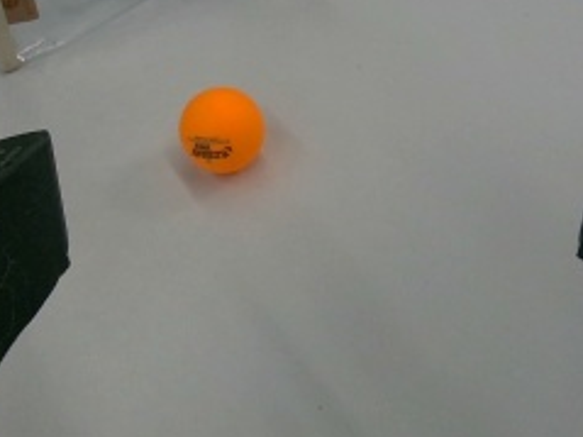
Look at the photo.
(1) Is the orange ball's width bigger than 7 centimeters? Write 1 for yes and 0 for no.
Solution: 0
